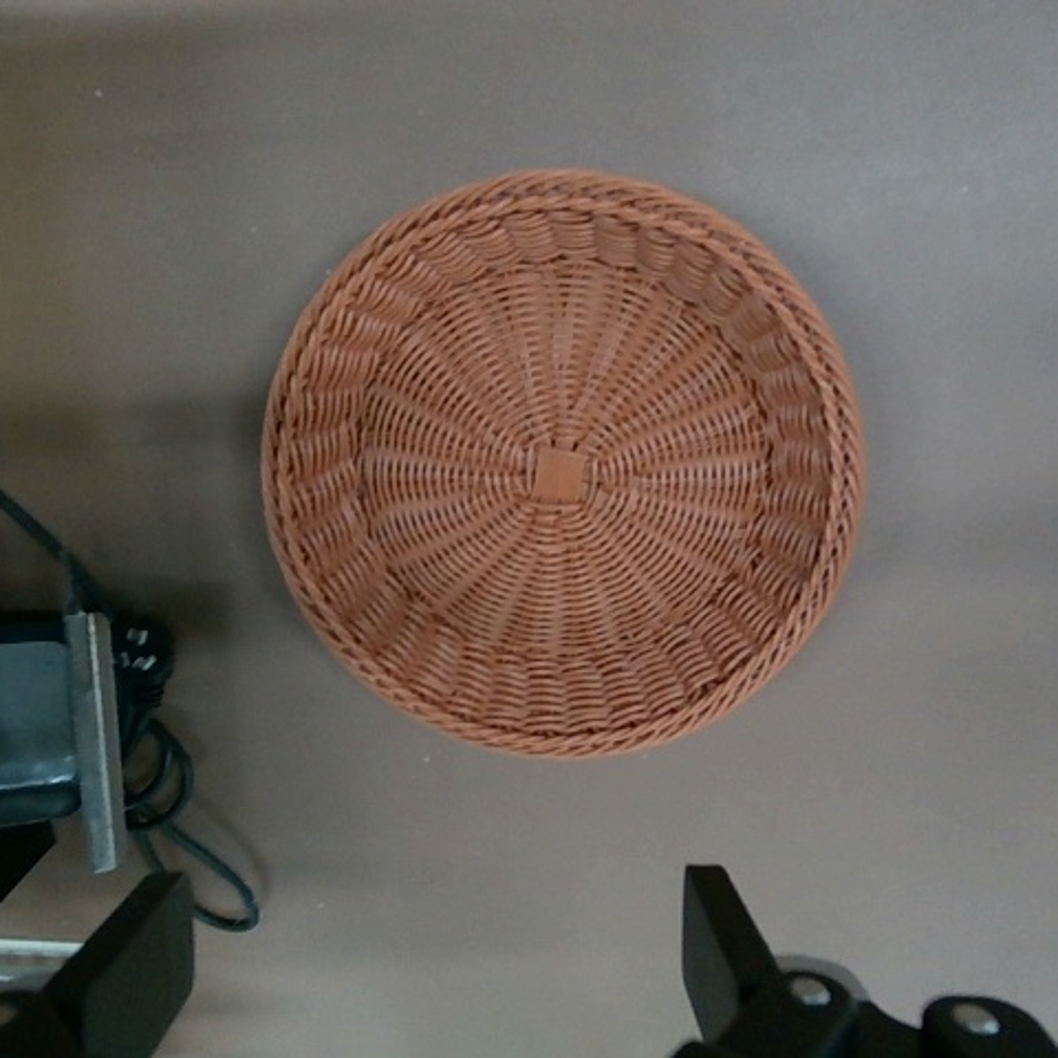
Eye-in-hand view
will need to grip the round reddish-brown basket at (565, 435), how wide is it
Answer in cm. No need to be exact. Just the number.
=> 29
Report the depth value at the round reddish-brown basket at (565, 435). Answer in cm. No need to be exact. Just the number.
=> 44
